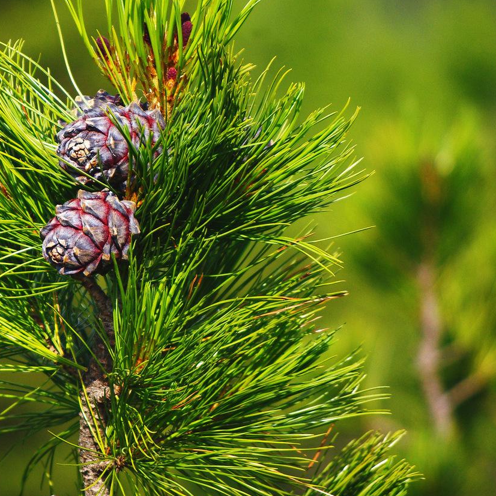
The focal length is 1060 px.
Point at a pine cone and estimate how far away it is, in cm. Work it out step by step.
Position in the image: (105, 139)
Edge pixels: (61, 166), (157, 110)
Apparent span = √((157 − 61)² + (166 − 110)²) = 111 px
Real span ≈ 6.0 cm
Depth = focal length × real span / apparent span = 1060 × 6.0 / 111 = 57.3 cm
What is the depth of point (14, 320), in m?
0.62
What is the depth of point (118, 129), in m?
0.56
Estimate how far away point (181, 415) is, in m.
0.60
